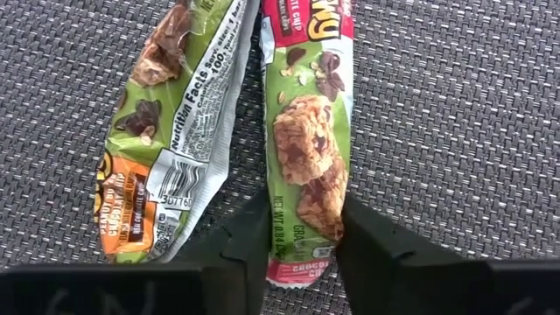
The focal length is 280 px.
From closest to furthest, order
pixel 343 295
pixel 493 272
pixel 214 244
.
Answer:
pixel 493 272 < pixel 214 244 < pixel 343 295

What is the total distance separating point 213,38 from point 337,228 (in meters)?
0.07

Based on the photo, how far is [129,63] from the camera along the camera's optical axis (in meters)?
0.11

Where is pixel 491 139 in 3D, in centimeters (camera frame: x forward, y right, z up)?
(10.8, 8.1, 0.6)

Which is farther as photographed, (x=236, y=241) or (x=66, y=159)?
(x=66, y=159)

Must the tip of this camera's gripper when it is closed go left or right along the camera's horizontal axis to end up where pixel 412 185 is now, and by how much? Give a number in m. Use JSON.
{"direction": "right", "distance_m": 0.040}

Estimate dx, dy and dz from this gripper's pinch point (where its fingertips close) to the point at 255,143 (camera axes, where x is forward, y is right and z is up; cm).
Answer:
(0.0, -1.9, 2.3)

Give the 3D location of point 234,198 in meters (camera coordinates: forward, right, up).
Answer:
(0.108, -0.016, -0.016)

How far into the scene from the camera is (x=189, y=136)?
9.1cm

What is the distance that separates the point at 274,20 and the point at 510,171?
104mm

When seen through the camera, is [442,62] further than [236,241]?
Yes

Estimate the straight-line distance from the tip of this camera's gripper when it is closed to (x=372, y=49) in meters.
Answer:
0.07

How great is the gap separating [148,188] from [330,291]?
0.07 metres

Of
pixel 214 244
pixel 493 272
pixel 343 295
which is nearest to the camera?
pixel 493 272

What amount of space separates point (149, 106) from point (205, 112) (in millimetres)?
17

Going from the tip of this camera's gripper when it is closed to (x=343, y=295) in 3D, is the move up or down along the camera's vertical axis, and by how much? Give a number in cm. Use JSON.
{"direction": "down", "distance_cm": 3.4}

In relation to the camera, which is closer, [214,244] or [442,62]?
[214,244]

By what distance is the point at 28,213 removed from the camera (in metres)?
0.11

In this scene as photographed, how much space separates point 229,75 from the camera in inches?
3.75

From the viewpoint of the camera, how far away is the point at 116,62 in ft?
0.37

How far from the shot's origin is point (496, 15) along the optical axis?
110 millimetres

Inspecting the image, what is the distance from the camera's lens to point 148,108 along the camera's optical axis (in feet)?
0.28

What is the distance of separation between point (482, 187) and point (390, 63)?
59mm

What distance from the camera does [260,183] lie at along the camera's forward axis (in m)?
0.11

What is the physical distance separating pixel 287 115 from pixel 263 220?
3.2 cm

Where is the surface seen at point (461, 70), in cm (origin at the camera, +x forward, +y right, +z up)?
(10.9, 7.1, 3.3)

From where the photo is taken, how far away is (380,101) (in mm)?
109
